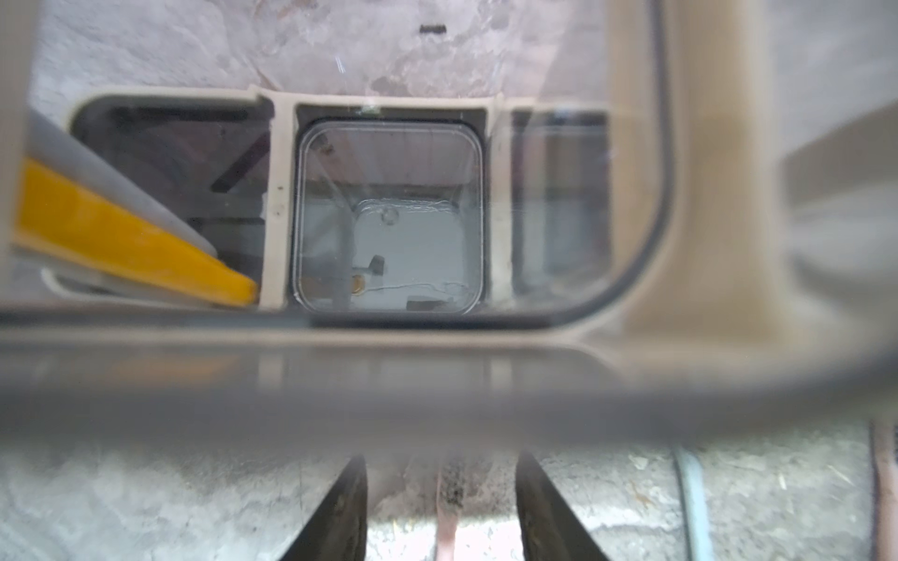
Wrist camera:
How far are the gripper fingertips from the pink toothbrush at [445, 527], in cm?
3.4 cm.
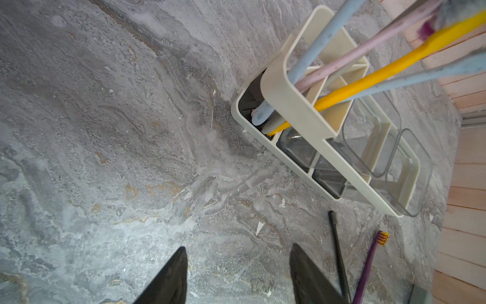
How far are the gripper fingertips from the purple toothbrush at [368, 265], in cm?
36.6 cm.
